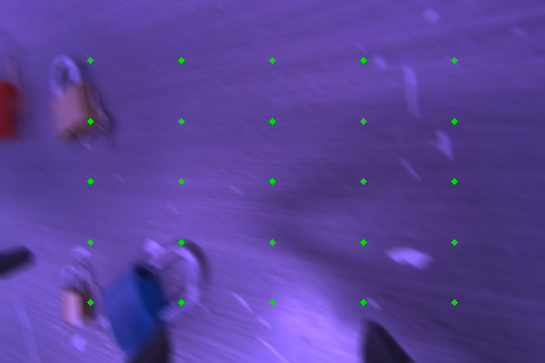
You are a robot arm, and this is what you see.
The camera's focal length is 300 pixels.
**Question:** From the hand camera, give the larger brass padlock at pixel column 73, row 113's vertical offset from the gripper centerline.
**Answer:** 1.1 inches up

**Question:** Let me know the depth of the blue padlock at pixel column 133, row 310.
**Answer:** 6.4 inches

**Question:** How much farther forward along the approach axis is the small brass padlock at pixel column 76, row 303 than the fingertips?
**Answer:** 3.2 inches

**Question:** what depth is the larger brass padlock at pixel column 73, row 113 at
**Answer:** 7.8 inches

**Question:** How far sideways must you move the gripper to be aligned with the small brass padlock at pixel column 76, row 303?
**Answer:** 5.0 inches left

